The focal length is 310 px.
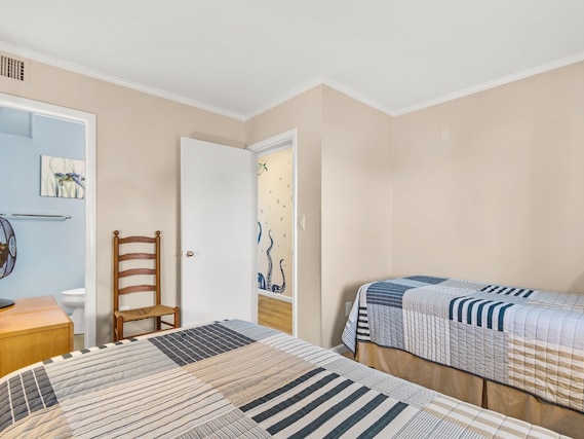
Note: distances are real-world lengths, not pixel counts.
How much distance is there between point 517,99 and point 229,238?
2840mm

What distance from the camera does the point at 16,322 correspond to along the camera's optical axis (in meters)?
1.68

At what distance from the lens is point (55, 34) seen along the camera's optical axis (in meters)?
2.04

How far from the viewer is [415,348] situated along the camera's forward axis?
6.99 ft

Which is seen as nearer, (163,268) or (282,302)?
(163,268)

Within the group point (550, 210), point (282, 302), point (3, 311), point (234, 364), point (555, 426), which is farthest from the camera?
point (282, 302)

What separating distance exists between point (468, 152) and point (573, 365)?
1880mm

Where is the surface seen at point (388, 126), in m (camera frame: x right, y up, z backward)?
(1.04, 1.00, -3.35)

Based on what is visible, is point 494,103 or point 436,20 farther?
point 494,103

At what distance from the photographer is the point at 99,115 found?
2.55m

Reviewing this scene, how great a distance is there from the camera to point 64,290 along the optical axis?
3.67m

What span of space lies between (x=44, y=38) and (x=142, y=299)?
204 centimetres

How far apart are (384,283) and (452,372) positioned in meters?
0.76

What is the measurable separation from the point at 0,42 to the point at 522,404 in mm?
3921

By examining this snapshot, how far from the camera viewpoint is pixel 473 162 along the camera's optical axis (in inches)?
110

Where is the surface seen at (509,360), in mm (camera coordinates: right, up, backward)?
(1210, -782, -1717)

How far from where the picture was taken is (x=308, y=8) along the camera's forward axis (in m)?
1.80

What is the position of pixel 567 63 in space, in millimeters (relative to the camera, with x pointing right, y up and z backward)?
(2054, 1164, -2303)

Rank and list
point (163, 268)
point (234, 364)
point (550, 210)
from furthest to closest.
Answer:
point (163, 268) > point (550, 210) > point (234, 364)

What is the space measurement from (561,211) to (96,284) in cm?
366

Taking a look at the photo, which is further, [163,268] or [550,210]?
[163,268]

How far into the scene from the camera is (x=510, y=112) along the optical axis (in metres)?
2.58

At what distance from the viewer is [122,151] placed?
8.72 feet
